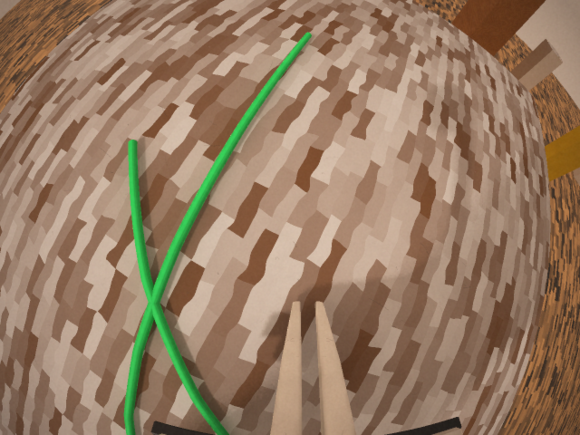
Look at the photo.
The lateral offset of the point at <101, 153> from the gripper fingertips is 142 millimetres left.
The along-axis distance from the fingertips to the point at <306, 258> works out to 20 millimetres.
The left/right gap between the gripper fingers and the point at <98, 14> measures 248 millimetres left.
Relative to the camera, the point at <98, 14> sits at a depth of 178 millimetres.
